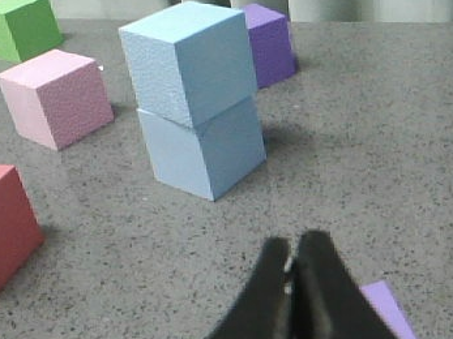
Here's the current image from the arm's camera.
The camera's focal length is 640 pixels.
Q1. So how far away from us is the blue block @ (x=187, y=51) in this picture?
A. 0.396 meters B. 0.226 meters
A1. A. 0.396 meters

Q2. Is the breadth of the blue block @ (x=187, y=51) smaller than 0.2 meters?
A. No B. Yes
A2. B. Yes

